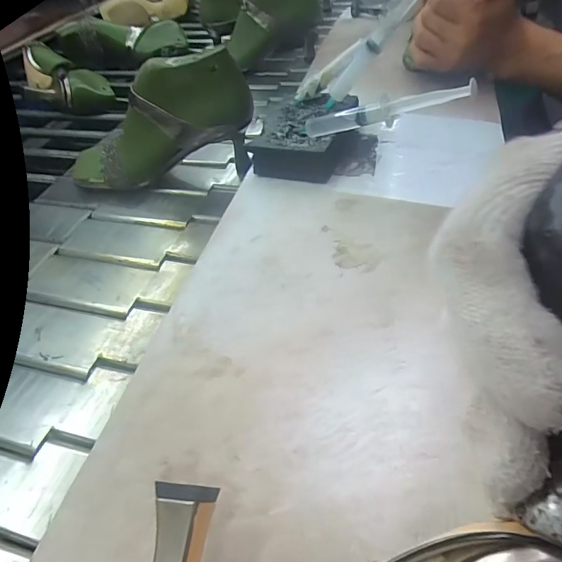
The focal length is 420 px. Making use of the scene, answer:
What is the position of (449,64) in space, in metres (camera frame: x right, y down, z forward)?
(0.200, -0.258, 0.494)

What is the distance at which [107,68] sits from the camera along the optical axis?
848 millimetres

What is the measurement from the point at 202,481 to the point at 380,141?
0.37m

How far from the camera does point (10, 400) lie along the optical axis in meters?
0.32

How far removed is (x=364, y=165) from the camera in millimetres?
412

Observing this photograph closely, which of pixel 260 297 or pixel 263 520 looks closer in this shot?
pixel 263 520

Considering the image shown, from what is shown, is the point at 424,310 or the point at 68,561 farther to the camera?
the point at 424,310

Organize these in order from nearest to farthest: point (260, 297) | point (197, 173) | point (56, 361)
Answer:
point (260, 297)
point (56, 361)
point (197, 173)

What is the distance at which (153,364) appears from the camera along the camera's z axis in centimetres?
27.1

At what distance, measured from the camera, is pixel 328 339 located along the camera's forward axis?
0.27m

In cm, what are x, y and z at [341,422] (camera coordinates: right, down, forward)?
(3.4, 8.0, 23.5)

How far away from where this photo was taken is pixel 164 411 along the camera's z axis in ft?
0.81

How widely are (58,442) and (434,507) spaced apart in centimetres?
25.2

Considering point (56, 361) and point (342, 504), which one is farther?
point (56, 361)

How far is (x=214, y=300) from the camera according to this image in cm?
30.5

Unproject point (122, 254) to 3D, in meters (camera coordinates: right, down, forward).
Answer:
(-0.168, -0.028, 0.441)

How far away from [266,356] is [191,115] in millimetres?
351

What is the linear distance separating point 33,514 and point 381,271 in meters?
0.28

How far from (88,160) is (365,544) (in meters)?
0.52

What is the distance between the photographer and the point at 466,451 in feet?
0.71

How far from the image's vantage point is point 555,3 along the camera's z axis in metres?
0.68

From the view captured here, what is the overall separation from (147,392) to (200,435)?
4.7cm

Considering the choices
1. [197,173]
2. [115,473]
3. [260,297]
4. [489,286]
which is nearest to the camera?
[489,286]
